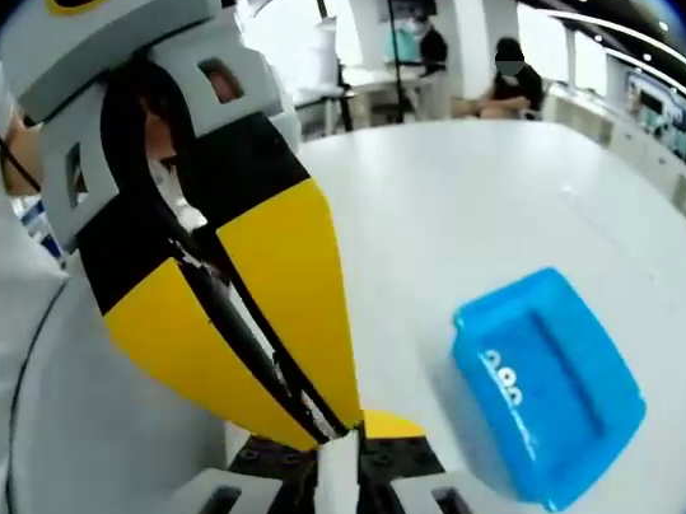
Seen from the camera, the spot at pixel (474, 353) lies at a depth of 16.7 cm.
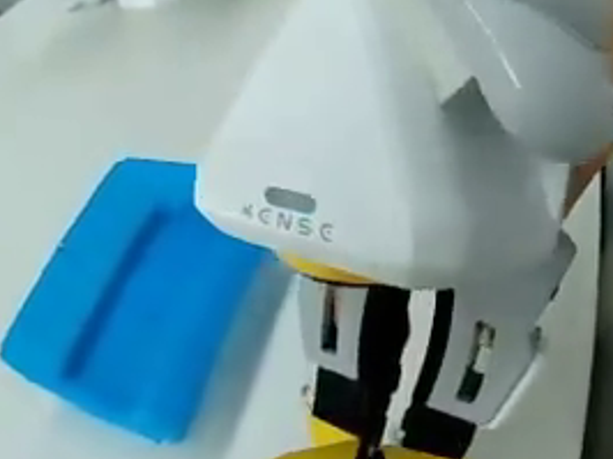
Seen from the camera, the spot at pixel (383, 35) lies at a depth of 6.9 cm.
